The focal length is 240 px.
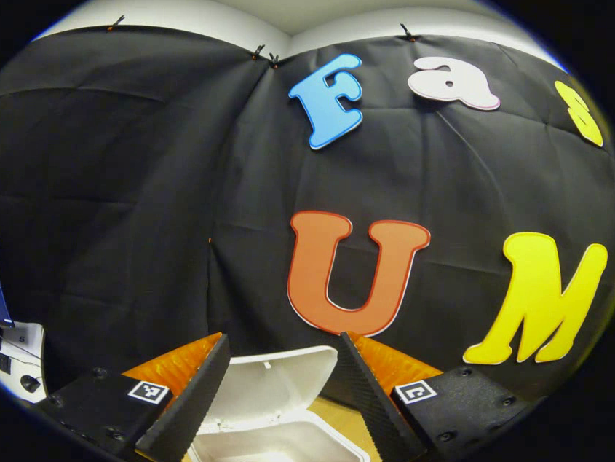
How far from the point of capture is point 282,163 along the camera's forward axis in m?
0.614

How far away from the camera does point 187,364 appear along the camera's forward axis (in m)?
0.088

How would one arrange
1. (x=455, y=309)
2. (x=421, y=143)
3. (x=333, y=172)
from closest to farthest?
(x=455, y=309)
(x=421, y=143)
(x=333, y=172)

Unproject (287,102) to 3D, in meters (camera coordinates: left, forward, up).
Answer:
(0.055, 0.635, 0.465)

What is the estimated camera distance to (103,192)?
1.468 ft

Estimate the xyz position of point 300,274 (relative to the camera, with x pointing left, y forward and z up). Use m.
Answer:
(0.016, 0.525, -0.113)

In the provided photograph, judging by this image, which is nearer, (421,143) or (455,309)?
(455,309)

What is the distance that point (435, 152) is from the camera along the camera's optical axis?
0.399m

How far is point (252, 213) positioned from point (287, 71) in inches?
24.20

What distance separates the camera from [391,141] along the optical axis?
453mm

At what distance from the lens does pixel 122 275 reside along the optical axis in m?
0.501

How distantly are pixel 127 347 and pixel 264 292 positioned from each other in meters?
0.533

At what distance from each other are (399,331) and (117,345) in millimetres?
813

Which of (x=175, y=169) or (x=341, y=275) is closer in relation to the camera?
(x=341, y=275)

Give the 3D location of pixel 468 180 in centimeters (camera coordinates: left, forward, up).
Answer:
(-30.9, 35.9, 11.2)

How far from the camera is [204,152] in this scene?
2.105 ft

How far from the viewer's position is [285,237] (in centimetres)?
57.1

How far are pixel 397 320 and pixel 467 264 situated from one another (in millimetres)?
179

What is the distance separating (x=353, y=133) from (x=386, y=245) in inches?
12.09

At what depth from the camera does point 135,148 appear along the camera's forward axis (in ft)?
1.618

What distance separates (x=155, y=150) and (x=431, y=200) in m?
0.721

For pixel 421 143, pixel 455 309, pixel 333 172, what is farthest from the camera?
pixel 333 172

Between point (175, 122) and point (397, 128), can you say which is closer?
point (397, 128)
